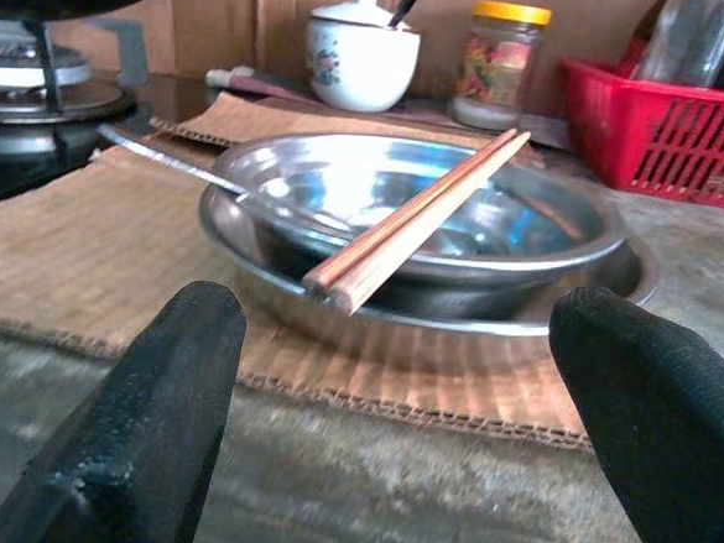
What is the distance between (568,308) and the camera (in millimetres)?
95

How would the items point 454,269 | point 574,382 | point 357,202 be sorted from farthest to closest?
point 357,202, point 454,269, point 574,382

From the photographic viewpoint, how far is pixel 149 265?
186mm

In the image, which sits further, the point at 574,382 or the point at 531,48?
the point at 531,48

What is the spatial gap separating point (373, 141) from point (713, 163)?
286 mm

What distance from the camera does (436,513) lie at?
0.386 ft

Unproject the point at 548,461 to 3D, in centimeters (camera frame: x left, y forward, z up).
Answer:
(-4.8, 13.2, -4.9)

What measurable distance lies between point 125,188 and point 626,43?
0.521m

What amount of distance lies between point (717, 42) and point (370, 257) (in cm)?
39.2

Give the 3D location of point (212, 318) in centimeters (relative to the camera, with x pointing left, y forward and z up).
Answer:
(2.6, 8.5, -0.8)

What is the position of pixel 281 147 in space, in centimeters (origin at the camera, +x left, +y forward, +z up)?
(3.4, 20.9, 5.2)

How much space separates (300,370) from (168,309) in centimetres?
6.2

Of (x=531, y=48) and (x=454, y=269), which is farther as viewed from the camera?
(x=531, y=48)

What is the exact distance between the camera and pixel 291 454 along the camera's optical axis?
126mm

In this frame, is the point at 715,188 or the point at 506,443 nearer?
the point at 506,443

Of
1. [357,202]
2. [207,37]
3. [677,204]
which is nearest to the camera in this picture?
[357,202]

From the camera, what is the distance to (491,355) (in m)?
0.137

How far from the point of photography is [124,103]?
41.5 centimetres

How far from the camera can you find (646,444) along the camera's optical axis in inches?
2.87

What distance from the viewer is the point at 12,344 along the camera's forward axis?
14.6cm

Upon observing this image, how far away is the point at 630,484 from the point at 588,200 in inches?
5.33

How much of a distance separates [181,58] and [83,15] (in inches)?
10.93

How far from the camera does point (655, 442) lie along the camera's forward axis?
0.232 feet
